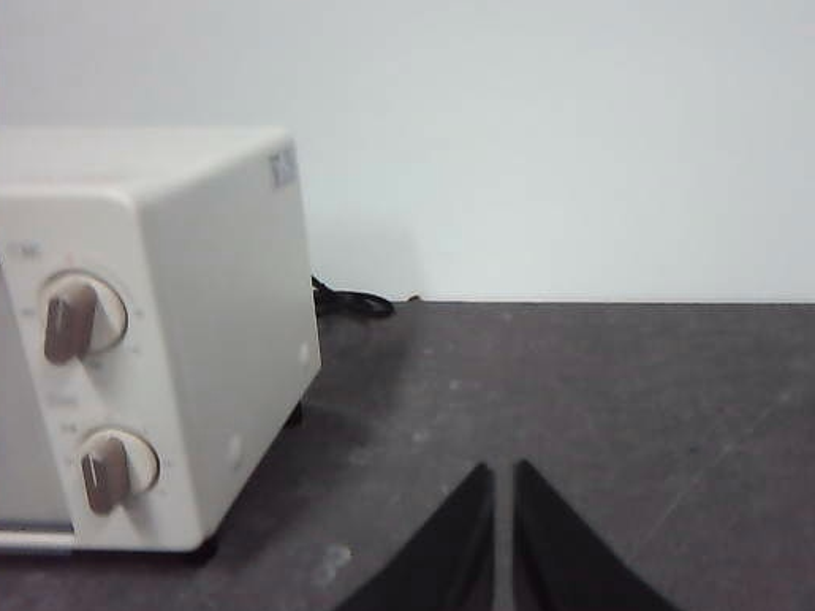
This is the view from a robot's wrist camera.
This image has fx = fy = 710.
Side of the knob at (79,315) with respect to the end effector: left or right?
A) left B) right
A)
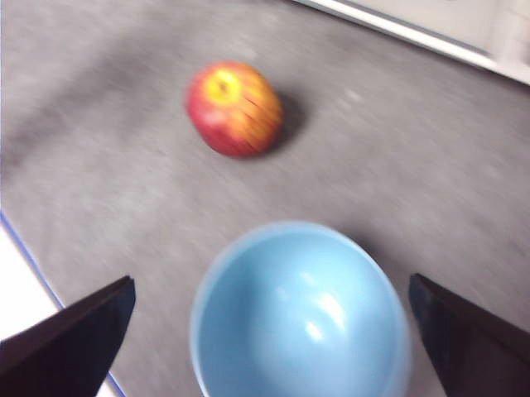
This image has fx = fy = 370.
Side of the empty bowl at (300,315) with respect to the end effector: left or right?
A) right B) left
A)
